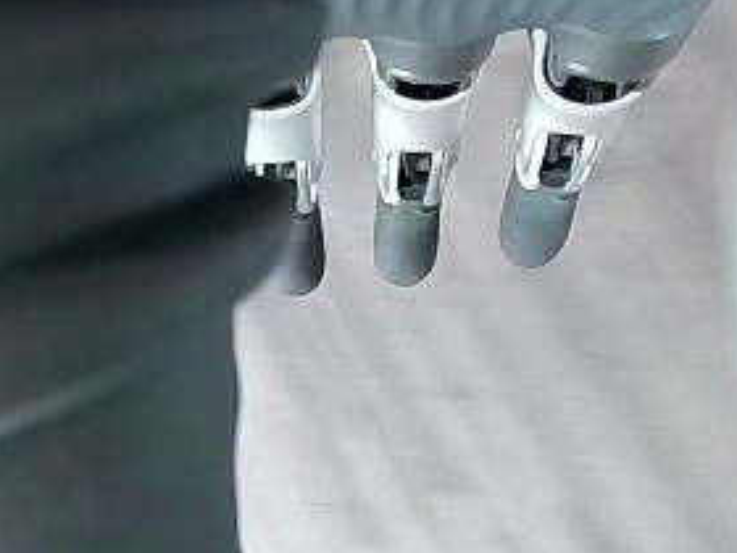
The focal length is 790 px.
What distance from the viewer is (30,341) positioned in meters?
0.056

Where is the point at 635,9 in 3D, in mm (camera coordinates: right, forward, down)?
(33, 102, -33)

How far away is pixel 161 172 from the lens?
6.1 cm

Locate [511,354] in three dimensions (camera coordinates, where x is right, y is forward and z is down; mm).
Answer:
(117, 647, 65)

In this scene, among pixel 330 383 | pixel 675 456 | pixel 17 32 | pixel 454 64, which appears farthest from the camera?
pixel 330 383

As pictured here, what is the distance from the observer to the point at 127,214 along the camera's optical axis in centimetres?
6.0

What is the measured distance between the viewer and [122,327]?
0.060 metres

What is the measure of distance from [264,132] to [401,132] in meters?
0.041

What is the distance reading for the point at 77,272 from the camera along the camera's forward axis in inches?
2.27

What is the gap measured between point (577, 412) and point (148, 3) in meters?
0.602

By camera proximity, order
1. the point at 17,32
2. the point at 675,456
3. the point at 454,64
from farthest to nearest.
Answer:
the point at 675,456
the point at 454,64
the point at 17,32

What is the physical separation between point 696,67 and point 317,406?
1.395 feet

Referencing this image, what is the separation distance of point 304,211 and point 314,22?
0.092 m

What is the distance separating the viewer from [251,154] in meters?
0.120

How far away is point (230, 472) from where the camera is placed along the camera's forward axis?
0.075 meters

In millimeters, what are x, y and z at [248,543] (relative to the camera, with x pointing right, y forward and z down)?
(-121, 789, 273)

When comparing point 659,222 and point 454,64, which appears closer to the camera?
point 454,64

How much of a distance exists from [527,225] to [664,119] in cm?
46.2

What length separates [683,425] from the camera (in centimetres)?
57.3

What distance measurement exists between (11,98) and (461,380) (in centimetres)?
63.5

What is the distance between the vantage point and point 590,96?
0.458ft

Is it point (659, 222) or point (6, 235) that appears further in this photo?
point (659, 222)
